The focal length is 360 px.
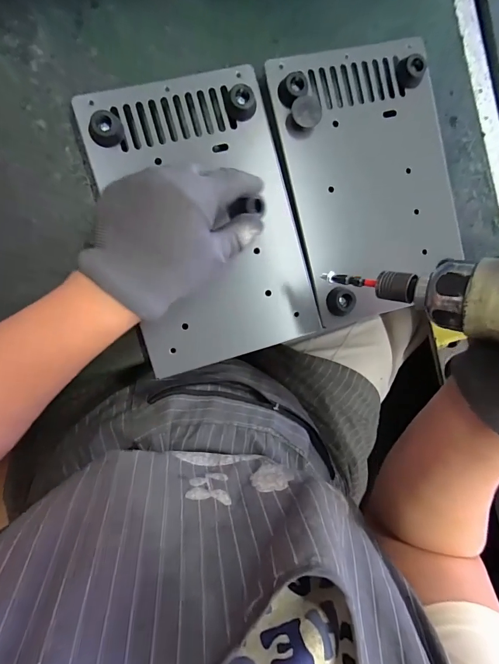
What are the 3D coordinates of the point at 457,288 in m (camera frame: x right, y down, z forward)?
(0.107, -0.022, 0.185)

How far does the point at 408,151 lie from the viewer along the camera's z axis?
12.74 inches

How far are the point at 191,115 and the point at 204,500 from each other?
11.62 inches

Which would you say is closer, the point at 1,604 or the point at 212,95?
the point at 1,604

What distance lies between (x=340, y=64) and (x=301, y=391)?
1.141ft

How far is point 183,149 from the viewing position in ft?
0.971

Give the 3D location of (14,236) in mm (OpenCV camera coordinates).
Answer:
(-190, -78, 292)

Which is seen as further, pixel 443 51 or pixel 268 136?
pixel 443 51

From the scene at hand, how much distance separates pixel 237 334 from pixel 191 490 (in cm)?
12.9

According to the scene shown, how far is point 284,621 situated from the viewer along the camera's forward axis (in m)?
0.181

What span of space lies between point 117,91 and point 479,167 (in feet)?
1.094

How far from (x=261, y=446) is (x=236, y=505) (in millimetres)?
94

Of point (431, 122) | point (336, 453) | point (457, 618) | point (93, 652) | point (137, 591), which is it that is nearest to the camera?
point (93, 652)

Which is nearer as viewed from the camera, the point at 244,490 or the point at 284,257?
the point at 244,490

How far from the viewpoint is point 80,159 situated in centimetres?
29.2

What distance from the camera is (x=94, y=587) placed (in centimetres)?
17.1

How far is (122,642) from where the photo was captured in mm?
158

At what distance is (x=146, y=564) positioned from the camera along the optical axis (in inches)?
7.49

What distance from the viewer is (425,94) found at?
0.324m

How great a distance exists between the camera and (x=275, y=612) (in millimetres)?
188

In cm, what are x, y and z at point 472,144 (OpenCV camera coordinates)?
(21.6, -18.2, 35.0)

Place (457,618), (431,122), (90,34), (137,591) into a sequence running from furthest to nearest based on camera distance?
1. (431,122)
2. (90,34)
3. (457,618)
4. (137,591)

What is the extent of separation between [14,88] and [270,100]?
20.4 cm
